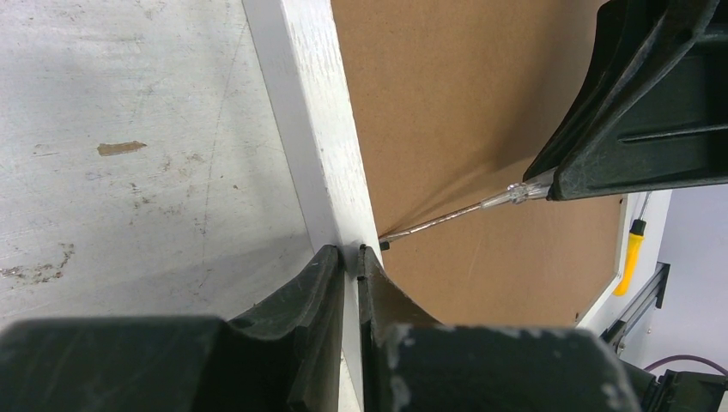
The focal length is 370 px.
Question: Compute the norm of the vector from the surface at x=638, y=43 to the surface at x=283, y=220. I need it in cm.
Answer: 19.6cm

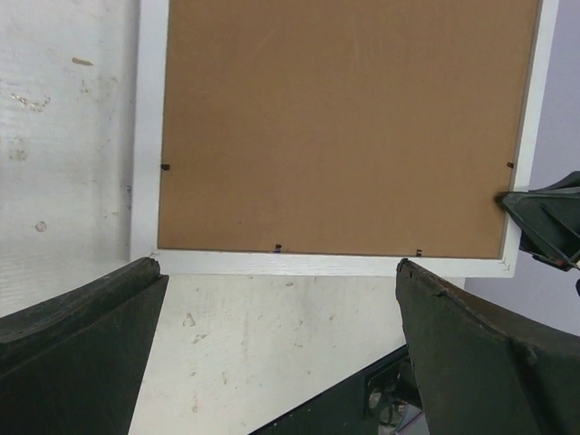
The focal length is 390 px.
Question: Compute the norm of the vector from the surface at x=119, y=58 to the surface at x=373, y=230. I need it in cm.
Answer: 23.0cm

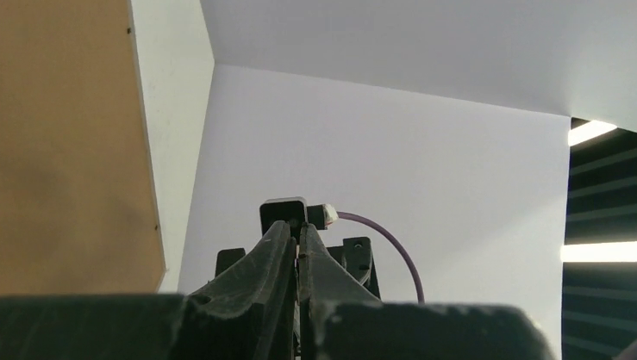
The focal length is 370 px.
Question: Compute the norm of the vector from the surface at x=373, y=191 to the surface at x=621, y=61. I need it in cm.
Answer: 54.6cm

